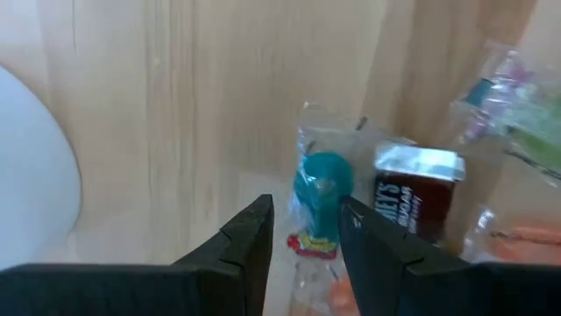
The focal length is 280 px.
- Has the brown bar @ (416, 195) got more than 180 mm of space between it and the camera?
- no
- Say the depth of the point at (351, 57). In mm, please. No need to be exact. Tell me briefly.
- Around 105 mm.
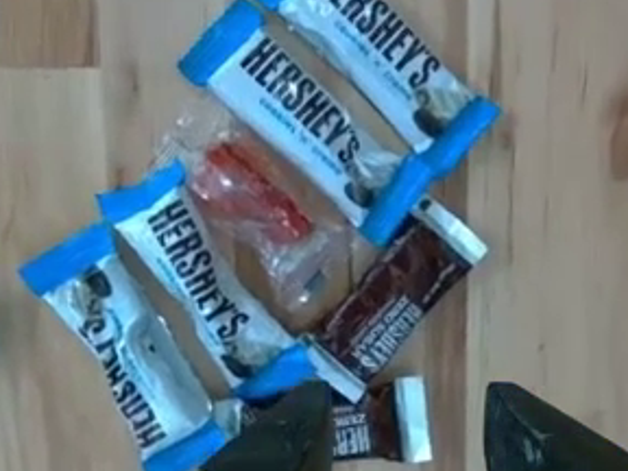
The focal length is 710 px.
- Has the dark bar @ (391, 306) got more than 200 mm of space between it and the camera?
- yes
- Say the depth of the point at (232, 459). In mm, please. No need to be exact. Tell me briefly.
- Around 75 mm.
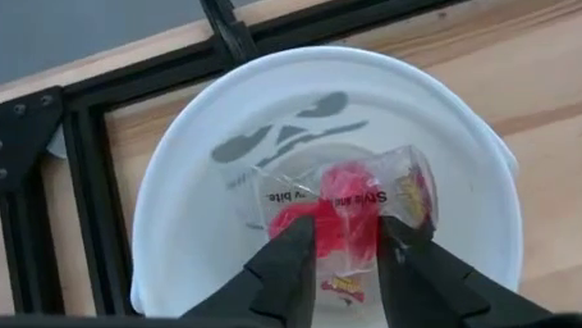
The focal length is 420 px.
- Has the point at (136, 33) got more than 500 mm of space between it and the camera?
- yes
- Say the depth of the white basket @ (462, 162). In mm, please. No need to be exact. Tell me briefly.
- Around 173 mm.
